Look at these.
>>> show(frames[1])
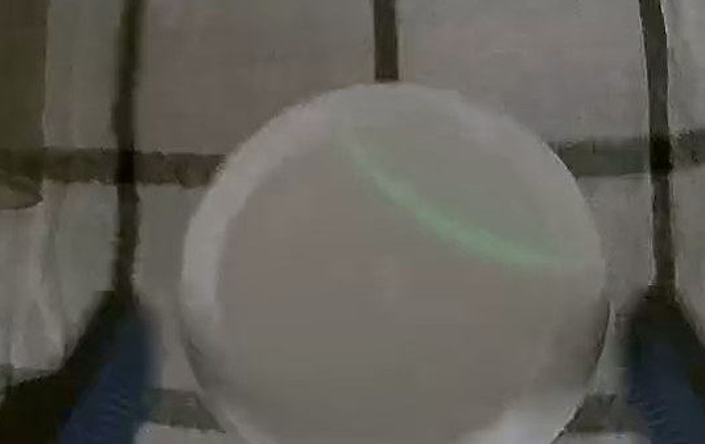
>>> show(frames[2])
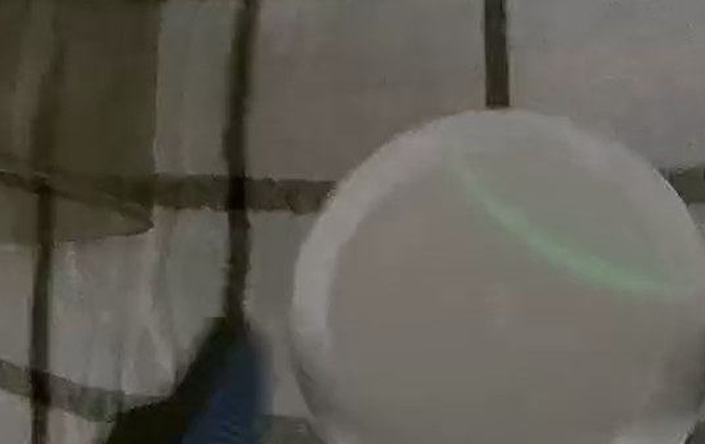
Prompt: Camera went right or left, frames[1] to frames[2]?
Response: Left.

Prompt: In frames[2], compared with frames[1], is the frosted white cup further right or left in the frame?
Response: Right.

